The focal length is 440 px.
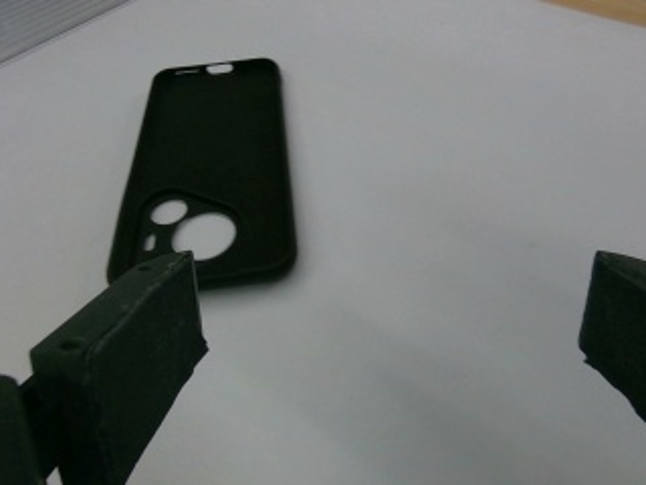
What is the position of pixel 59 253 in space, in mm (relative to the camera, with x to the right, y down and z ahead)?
(-122, 5, 210)

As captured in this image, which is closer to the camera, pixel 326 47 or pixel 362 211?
pixel 362 211

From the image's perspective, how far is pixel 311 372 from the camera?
6.48 inches

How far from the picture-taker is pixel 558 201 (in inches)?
7.99

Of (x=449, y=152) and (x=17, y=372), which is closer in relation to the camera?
(x=17, y=372)

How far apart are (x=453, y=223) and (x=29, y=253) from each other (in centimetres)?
19.8

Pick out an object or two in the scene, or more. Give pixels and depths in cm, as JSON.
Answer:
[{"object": "case", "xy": [208, 168], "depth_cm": 23.4}]

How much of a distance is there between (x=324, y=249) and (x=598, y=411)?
0.122 metres

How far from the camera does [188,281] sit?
3.58 inches

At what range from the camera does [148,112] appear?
0.264 meters

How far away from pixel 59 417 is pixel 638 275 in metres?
0.097

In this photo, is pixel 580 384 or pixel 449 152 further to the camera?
pixel 449 152

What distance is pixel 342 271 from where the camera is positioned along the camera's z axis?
0.190m

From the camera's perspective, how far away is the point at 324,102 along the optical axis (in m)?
0.264

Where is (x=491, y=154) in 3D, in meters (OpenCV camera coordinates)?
(0.089, -0.046, 0.225)

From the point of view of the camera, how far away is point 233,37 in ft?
1.045

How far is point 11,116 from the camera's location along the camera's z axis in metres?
0.280

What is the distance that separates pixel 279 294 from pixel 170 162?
0.104 m
